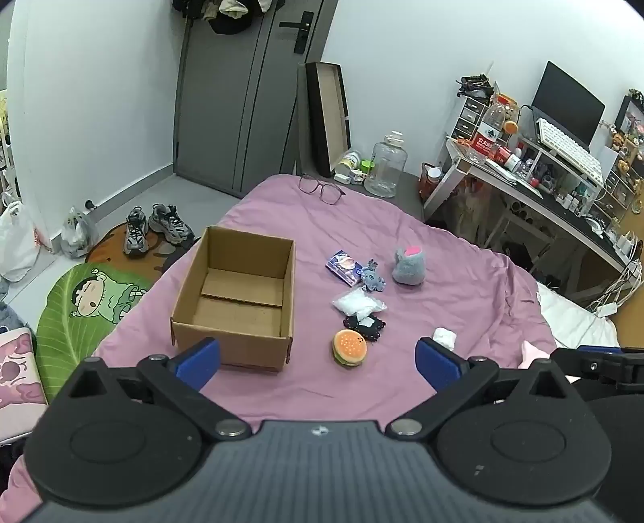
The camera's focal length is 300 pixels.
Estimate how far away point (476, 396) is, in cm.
7.2
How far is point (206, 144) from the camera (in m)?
1.488
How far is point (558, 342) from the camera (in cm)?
61.1
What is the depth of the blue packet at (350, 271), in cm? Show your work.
Actual size ~ 7.4 cm
Edge pixels: (332, 256), (360, 280)
Size in the image = sqrt((360 - 332)**2 + (280 - 256)**2) = 37 px
Distance = focal length * actual size / size in the image = 300 * 7.4 / 37 = 60.0 cm
